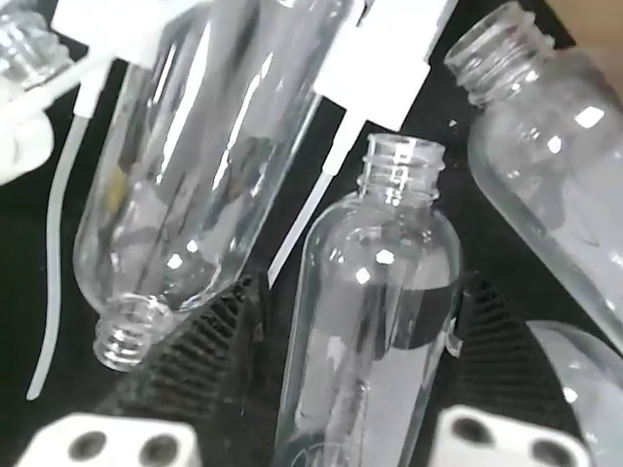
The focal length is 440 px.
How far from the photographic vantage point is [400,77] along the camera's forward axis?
0.105 meters

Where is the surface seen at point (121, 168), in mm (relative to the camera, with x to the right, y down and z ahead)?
(-44, -14, 104)

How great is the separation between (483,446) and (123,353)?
3.44 inches

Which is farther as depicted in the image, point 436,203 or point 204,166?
point 436,203

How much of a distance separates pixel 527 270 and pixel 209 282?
9.3 cm

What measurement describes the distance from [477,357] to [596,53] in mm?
73

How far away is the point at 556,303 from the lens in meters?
0.137

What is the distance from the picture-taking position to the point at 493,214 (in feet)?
0.423

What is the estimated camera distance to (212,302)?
113 mm

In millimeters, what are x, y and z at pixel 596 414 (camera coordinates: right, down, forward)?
(77, 50, 117)

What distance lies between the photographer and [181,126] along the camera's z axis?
0.330 ft

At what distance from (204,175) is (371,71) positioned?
46 mm

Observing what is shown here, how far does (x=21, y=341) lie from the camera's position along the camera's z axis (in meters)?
0.145

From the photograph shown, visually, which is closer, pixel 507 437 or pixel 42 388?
pixel 507 437

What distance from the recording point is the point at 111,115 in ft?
0.395

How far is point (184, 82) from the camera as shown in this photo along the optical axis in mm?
98

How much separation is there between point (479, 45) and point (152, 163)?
0.257ft

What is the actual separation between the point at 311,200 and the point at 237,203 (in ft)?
0.083

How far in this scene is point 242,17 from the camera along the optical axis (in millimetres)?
94

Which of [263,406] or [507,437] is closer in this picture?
[507,437]

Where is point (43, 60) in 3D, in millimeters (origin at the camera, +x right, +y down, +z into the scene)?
(-57, -36, 96)

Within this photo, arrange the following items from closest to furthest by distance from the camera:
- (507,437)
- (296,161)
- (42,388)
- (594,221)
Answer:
(507,437)
(594,221)
(296,161)
(42,388)

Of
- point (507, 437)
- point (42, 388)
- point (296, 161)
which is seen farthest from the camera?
point (42, 388)
